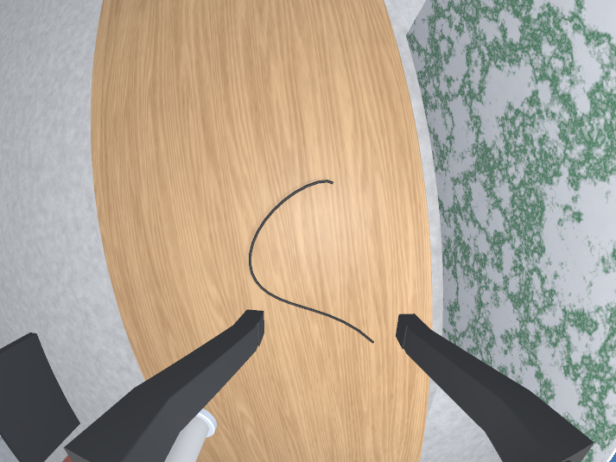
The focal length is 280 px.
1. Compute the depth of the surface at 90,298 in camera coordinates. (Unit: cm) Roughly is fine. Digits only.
126
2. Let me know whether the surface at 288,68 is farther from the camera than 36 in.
nope
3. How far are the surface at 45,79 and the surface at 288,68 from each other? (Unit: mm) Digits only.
1967
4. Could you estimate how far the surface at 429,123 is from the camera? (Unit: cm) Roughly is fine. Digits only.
106
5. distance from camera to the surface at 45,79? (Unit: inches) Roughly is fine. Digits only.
43
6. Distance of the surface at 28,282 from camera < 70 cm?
nope
